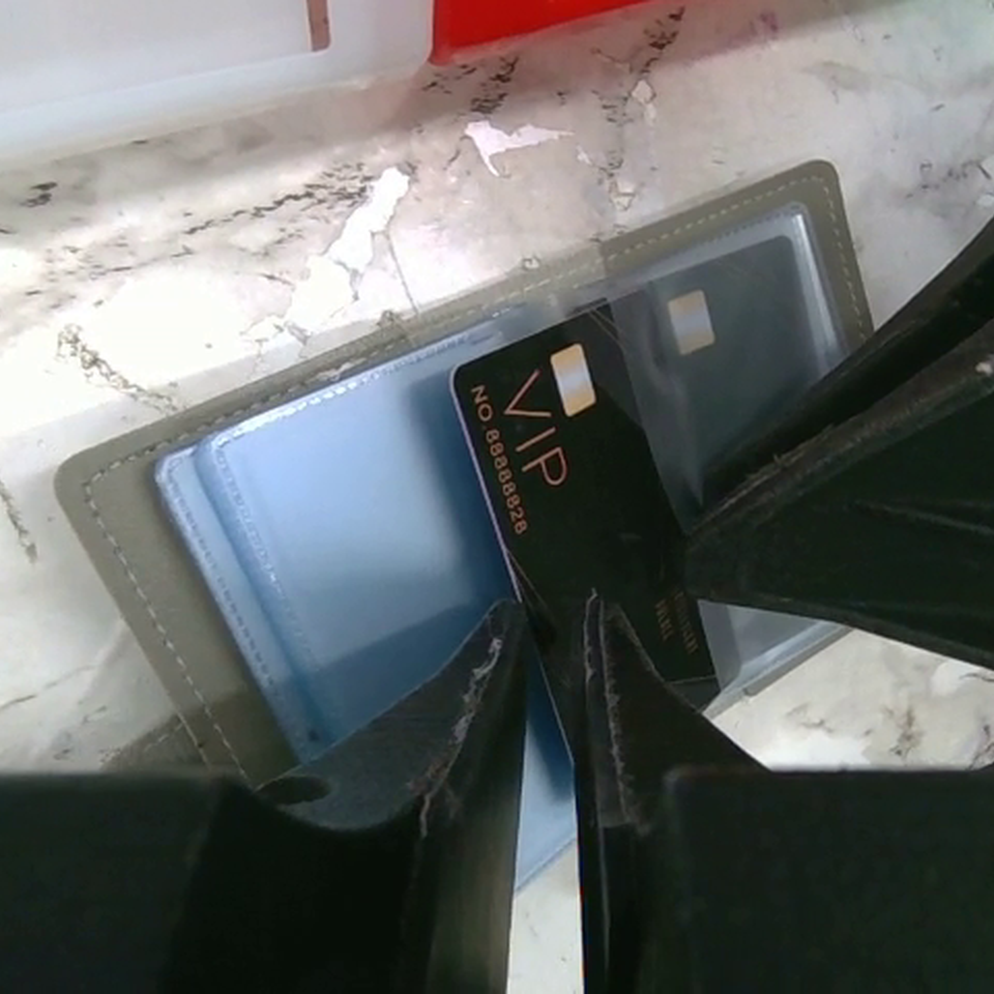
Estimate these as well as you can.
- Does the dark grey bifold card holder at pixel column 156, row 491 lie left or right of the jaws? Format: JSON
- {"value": "left"}
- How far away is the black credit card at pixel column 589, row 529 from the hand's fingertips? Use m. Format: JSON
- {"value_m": 0.021}
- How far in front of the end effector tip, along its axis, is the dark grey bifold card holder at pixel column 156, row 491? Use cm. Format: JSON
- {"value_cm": 1.2}
